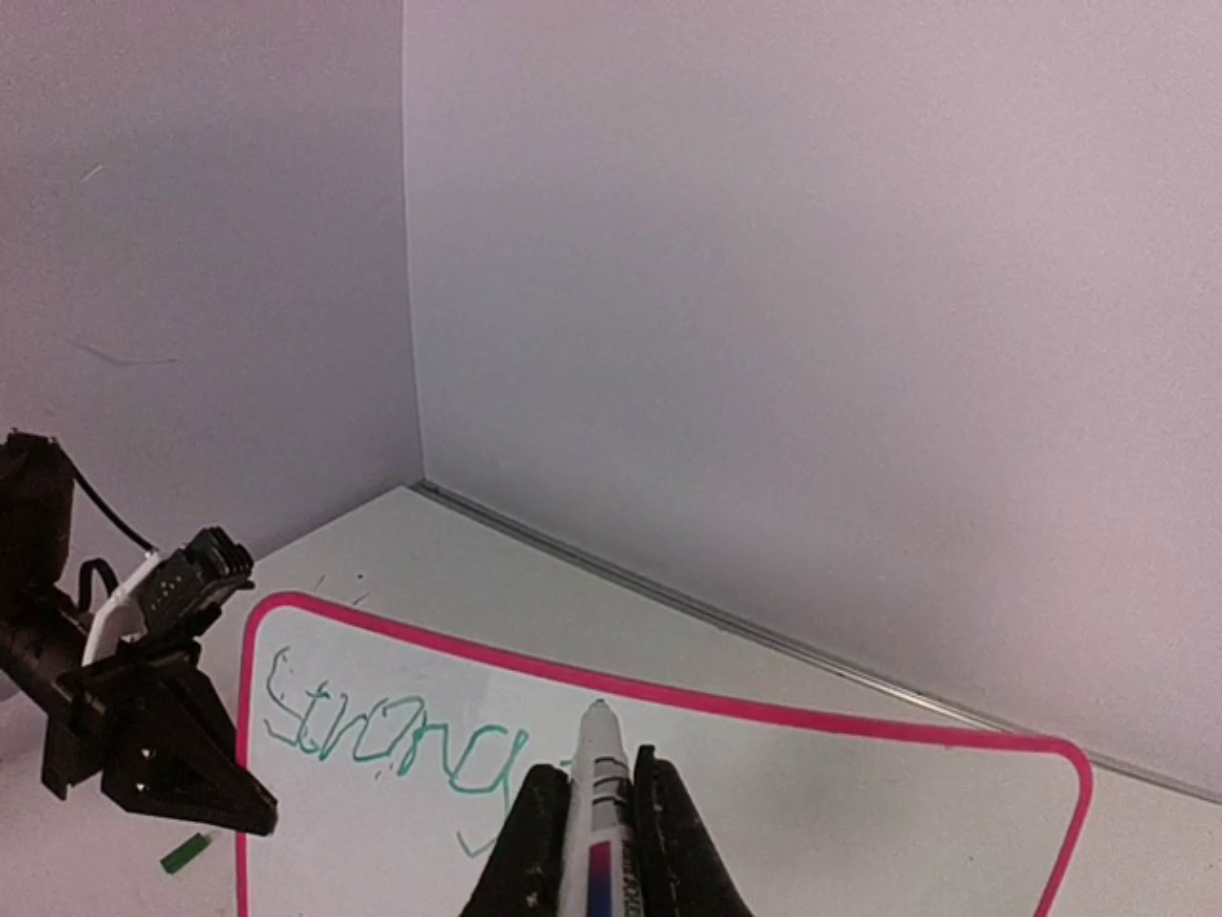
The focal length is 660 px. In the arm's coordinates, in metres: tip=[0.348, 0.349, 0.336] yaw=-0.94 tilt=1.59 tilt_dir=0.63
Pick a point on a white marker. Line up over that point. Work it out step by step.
White marker: at (596, 812)
Spot straight below the gripper: (612, 788)
Error right in the picture ≈ -0.002 m
Error up in the picture ≈ -0.013 m
Picture right, in the arm's axes = (cos(yaw), sin(yaw)) = (cos(-0.94), sin(-0.94)) = (0.590, -0.808)
Picture up, in the arm's axes = (-sin(yaw), cos(yaw)) = (0.808, 0.590)
Move = error right × picture right + error up × picture up = -0.002 × (0.590, -0.808) + (-0.013) × (0.808, 0.590) = (-0.012, -0.006) m
Target = tip + move = (0.348, 0.349) + (-0.012, -0.006) = (0.336, 0.343) m
Distance to move = √((-0.012)² + (-0.006)²) = 0.013 m
Already lined up (within 0.02 m)? 0.013 < 0.02, so yes
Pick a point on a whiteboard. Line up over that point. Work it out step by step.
Whiteboard: at (841, 822)
Spot straight below the gripper: (612, 788)
Error right in the picture ≈ 0.094 m
Error up in the picture ≈ 0.071 m (measured in the arm's xy plane; from this camera angle, the point appears below the landing spot)
Picture right, in the arm's axes = (cos(yaw), sin(yaw)) = (cos(-0.94), sin(-0.94)) = (0.590, -0.808)
Picture up, in the arm's axes = (-sin(yaw), cos(yaw)) = (0.808, 0.590)
Move = error right × picture right + error up × picture up = 0.094 × (0.590, -0.808) + 0.071 × (0.808, 0.590) = (0.113, -0.034) m
Target = tip + move = (0.348, 0.349) + (0.113, -0.034) = (0.461, 0.315) m
Distance to move = √(0.113² + (-0.034)²) = 0.118 m
Already lined up (within 0.02 m)? 0.118 ≥ 0.02, so no
